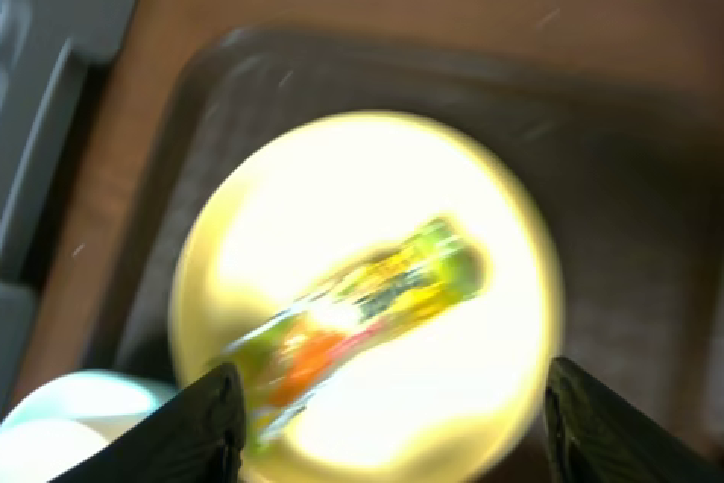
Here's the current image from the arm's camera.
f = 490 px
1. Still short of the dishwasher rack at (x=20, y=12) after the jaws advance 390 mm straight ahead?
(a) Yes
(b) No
(b)
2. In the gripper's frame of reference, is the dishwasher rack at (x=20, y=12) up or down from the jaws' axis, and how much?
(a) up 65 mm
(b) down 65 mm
(a)
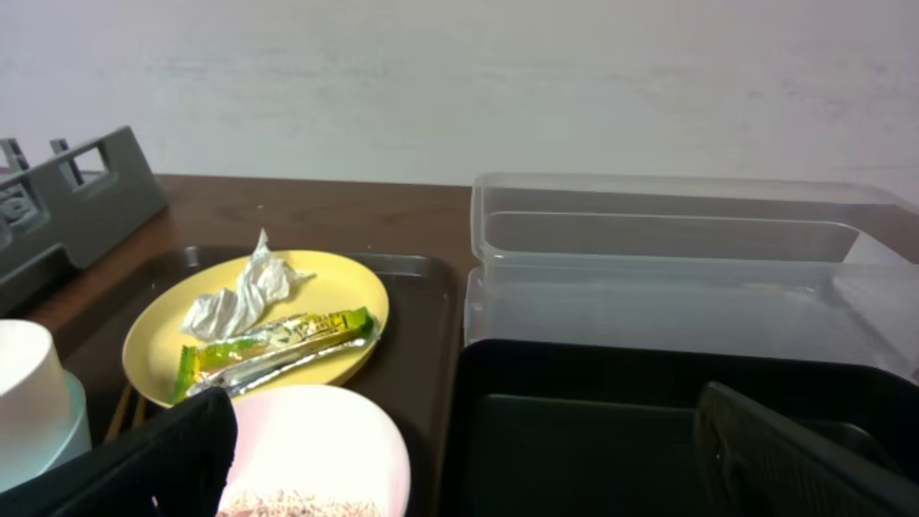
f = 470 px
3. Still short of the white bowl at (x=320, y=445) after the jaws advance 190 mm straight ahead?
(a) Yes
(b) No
(b)
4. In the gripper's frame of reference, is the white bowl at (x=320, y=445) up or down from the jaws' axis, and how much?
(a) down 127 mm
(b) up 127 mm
(a)
